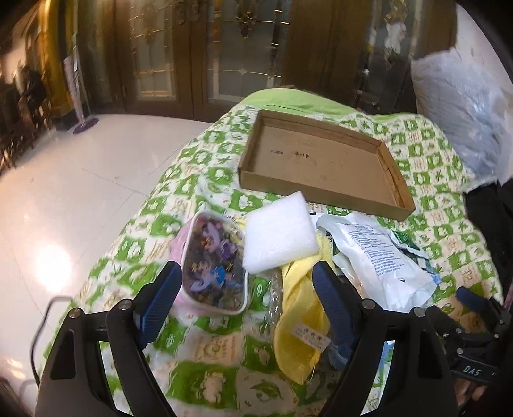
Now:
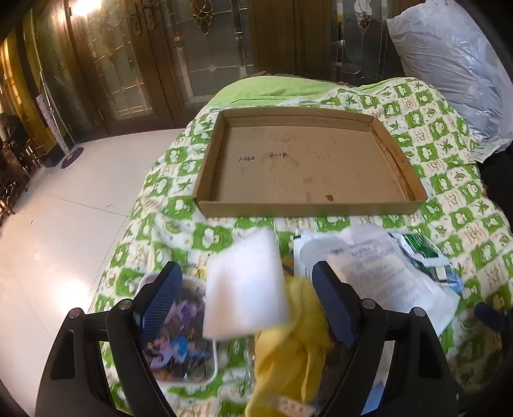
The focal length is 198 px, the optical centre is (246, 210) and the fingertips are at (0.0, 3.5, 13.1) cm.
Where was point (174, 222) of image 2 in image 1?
[215, 185]
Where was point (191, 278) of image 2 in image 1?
[233, 224]
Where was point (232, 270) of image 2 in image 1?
[273, 217]
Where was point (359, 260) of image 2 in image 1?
[360, 231]
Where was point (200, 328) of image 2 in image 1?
[239, 261]
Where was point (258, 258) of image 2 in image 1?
[294, 209]
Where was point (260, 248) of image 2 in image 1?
[295, 202]
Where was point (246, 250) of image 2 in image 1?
[284, 203]
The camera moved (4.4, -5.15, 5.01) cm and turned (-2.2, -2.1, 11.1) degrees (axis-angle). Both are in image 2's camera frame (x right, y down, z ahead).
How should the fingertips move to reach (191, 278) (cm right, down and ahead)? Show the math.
Same point in image 1: (233, 224)
Lens distortion: too large to triangulate
Depth by eye ≈ 16.3 cm
Right of the camera ≈ -4.9 cm
Down from the camera ≈ 6.1 cm
Offset = (right, down, depth) - fingertips = (-4.9, 6.1, 16.3) - (0.0, 3.5, 13.1) = (-4.9, 2.6, 3.2) cm
Between the fingers? no
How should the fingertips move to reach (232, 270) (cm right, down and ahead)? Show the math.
Same point in image 1: (273, 217)
Lens distortion: small
Without the rotation = (273, 217) rotated by (2.2, 2.1, -11.1) degrees = (280, 203)
Disparity in y = 203 - 270 = -67 px
Pixels from centre = 203 - 210 = -7 px
Depth = (focal length * move down - pixels from centre * move ahead) / disparity = (198 * (-5.15) - (-7) * 5.01) / (-67) = (-1019.7 - (-35.07)) / (-67) = -984.63 / (-67) = 14.7 cm
Right of the camera ≈ -1.1 cm
Down from the camera ≈ 4.6 cm
Offset = (right, down, depth) - fingertips = (-1.1, 4.6, 14.7) - (0.0, 3.5, 13.1) = (-1.1, 1.1, 1.6) cm
Between the fingers? maybe
